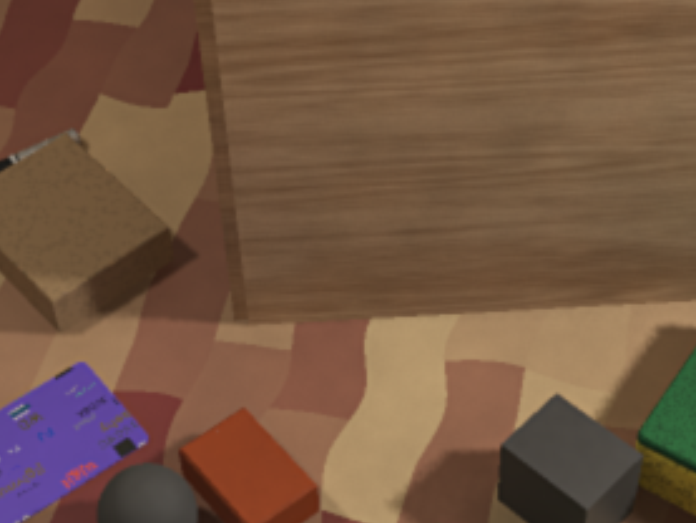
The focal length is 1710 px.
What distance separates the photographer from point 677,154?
2.263 ft

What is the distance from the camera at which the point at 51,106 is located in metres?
0.853

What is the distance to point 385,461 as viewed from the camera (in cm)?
71.4

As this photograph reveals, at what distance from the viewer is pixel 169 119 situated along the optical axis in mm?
845

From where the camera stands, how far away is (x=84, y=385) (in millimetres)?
741

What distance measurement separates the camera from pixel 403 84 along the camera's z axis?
2.137 feet

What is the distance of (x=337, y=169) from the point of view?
27.01 inches
